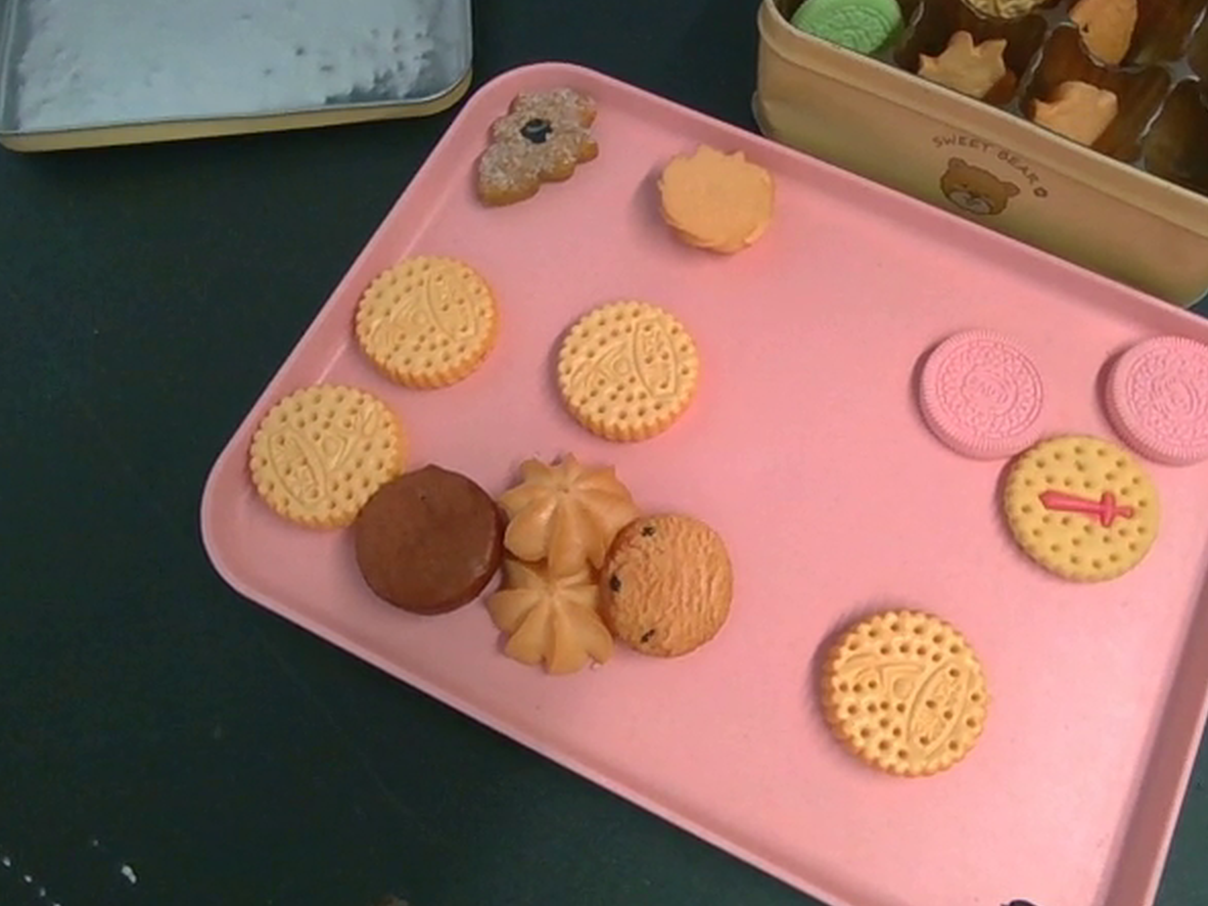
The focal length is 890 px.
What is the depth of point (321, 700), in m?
0.270
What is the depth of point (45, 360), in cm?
30.6
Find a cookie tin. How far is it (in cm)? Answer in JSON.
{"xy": [146, 52], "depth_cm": 34.2}
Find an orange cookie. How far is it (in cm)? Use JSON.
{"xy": [718, 187], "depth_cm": 31.1}
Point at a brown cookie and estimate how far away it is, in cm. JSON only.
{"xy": [428, 524], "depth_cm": 26.8}
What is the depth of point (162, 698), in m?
0.270
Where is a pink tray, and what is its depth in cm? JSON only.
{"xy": [851, 512], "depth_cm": 28.8}
